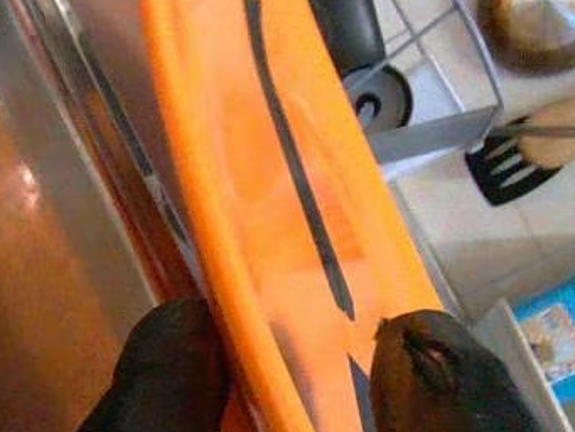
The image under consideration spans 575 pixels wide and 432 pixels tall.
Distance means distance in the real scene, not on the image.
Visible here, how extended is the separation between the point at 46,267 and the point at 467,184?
649 millimetres

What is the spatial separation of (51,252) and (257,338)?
12.3 centimetres

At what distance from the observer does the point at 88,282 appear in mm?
183

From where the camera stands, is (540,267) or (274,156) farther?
(540,267)

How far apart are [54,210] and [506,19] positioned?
0.65 meters

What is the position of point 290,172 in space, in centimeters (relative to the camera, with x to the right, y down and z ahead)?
(0.1, -0.9, 15.7)

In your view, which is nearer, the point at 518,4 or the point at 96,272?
the point at 96,272

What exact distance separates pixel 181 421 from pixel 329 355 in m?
0.06

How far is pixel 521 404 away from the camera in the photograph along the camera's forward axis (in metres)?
0.07

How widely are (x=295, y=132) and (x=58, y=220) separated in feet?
0.23

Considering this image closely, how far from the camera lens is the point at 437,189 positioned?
784 mm

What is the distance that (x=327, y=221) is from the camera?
167mm

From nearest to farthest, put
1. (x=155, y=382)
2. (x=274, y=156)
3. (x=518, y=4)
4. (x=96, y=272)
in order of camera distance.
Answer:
1. (x=155, y=382)
2. (x=274, y=156)
3. (x=96, y=272)
4. (x=518, y=4)

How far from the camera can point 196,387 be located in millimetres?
75

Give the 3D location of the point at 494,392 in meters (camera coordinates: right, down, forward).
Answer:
(0.023, 0.019, 0.075)

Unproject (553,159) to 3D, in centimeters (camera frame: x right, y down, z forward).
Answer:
(26.5, -5.5, 70.6)

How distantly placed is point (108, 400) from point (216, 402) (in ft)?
0.04

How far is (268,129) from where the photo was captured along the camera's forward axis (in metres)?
0.15

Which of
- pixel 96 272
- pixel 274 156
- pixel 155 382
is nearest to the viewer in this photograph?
pixel 155 382

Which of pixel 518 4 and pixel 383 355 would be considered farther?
pixel 518 4

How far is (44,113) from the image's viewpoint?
0.601 feet

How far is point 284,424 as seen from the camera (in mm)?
78

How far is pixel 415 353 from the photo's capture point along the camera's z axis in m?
0.08
